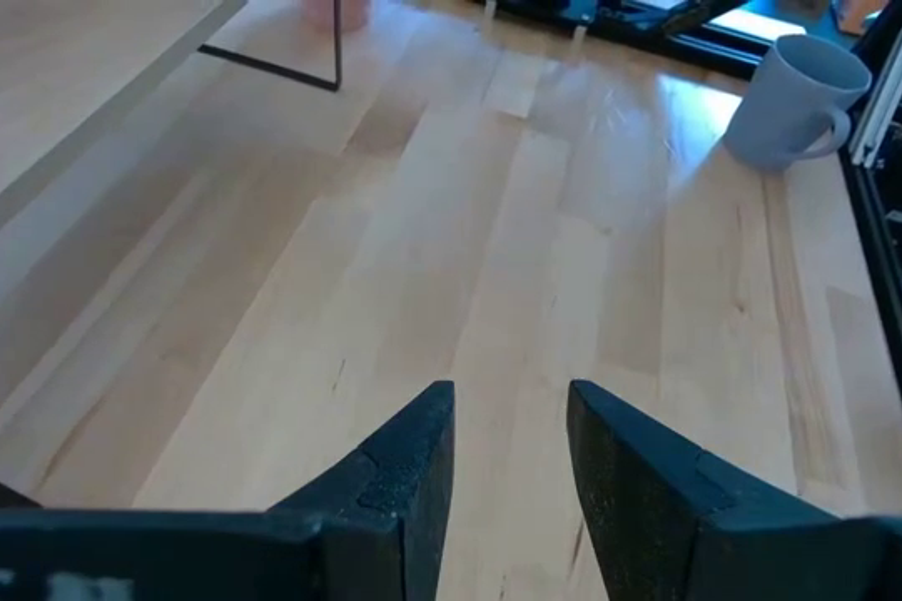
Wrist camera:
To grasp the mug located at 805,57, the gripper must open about 4 inches.
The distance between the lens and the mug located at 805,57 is 20 inches.
